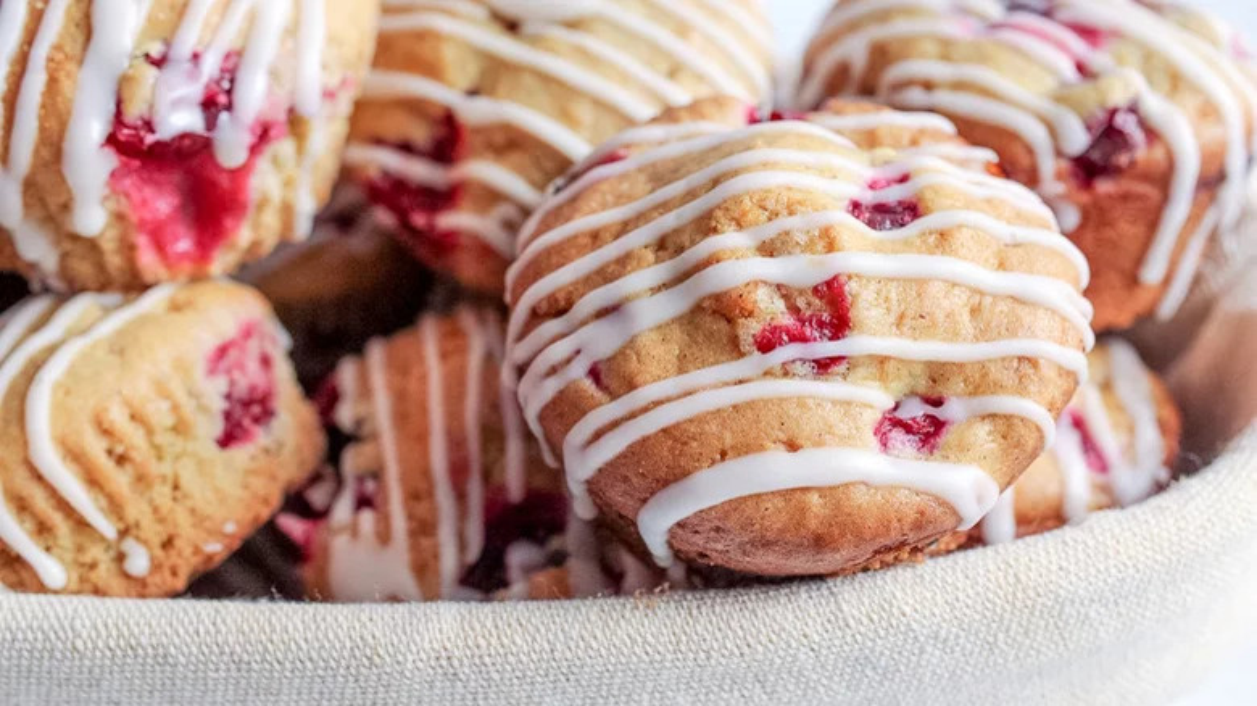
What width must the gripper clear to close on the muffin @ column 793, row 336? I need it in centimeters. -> 7.3 cm wide.
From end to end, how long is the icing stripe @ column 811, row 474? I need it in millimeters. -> That's around 42 mm.
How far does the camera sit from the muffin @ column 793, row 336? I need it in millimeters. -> I'd say 225 mm.
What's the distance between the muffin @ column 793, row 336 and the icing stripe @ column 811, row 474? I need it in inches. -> roughly 0.7 in
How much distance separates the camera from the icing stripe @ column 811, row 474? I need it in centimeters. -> The depth is 21.9 cm.
